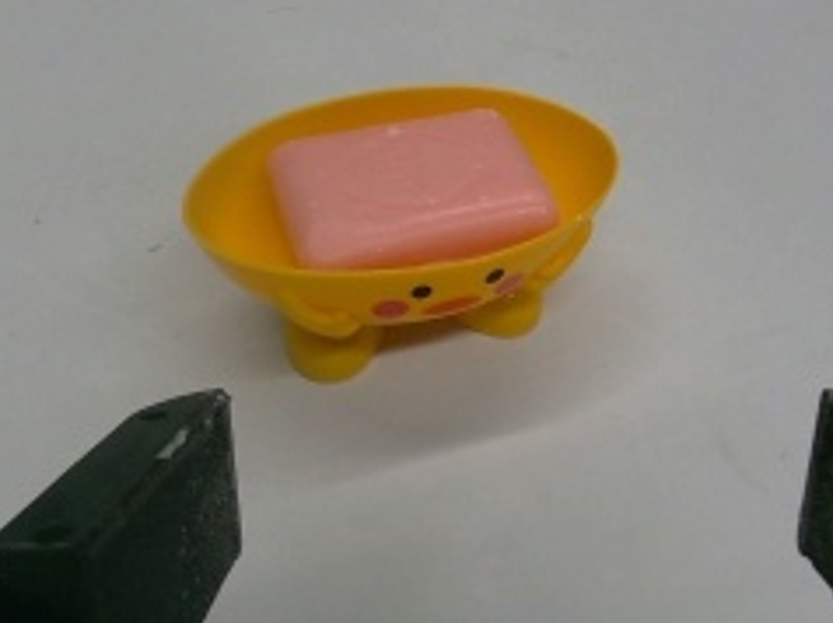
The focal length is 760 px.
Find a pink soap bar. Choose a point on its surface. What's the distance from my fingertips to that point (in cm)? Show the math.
Where the fingertips would meet: at (517, 435), depth ≈ 11.2 cm
Pink soap bar: at (414, 190), depth ≈ 21.3 cm
Forward = object depth − fingertip depth = 21.3 − 11.2 = 10.1 cm
Right of the fingertips ≈ -1.9 cm
Down from the fingertips ≈ -6.3 cm
Distance = √(forward² + right² + down²) = √(10.1² + (-1.9)² + (-6.3)²) = 12.1 cm
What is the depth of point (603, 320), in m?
0.266
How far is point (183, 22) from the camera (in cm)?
34.4
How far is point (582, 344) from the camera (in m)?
0.259
